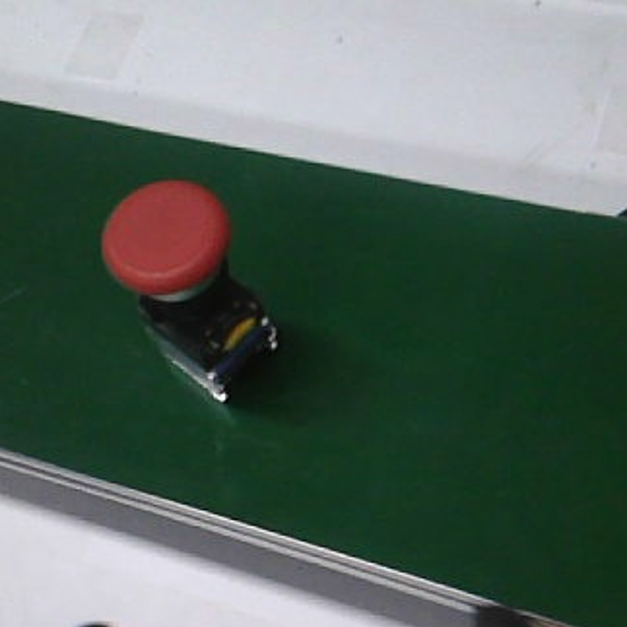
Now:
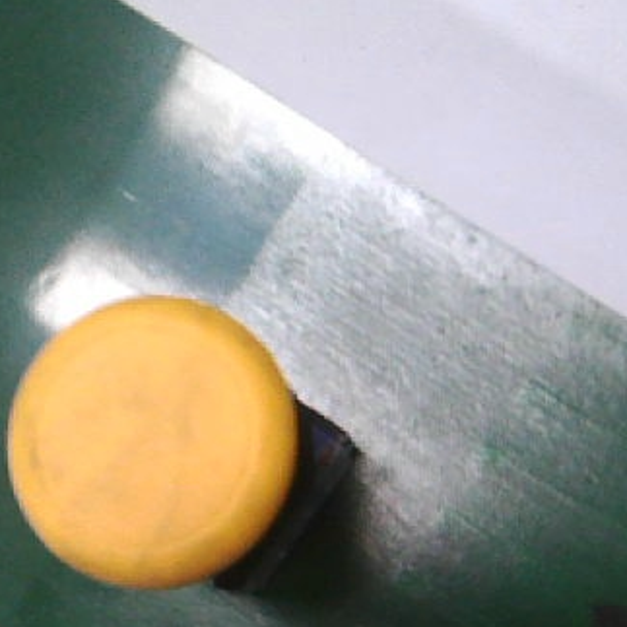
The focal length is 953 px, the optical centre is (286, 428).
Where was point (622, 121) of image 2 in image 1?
[330, 133]
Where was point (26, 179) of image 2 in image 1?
[6, 191]
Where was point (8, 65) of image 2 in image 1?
out of view
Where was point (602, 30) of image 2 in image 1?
[307, 96]
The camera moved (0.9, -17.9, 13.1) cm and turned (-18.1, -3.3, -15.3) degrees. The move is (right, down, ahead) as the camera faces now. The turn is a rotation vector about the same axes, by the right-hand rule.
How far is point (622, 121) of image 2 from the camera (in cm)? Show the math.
Match in image 1: (330, 133)
Lens distortion: small
Corrected for the turn = (330, 133) rotated by (18.1, 3.3, 15.3) degrees = (532, -210)
Parallax in y = -210 - 121 = -331 px
Pixels from centre = -210 - 428 = -638 px
Depth = (focal length × move down - pixels from centre × move ahead) / parallax = (953 × (-17.9) - (-638) × 13.1) / (-331) = (-17058.7 - (-8357.8)) / (-331) = -8700.9 / (-331) = 26.3 cm
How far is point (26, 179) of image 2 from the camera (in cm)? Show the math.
Match in image 1: (6, 191)
Lens distortion: small
Corrected for the turn = (6, 191) rotated by (18.1, 3.3, 15.3) degrees = (152, -232)
Parallax in y = -232 - 179 = -411 px
Pixels from centre = -232 - 428 = -660 px
Depth = (focal length × move down - pixels from centre × move ahead) / parallax = (953 × (-17.9) - (-660) × 13.1) / (-411) = (-17058.7 - (-8646)) / (-411) = -8412.7 / (-411) = 20.5 cm
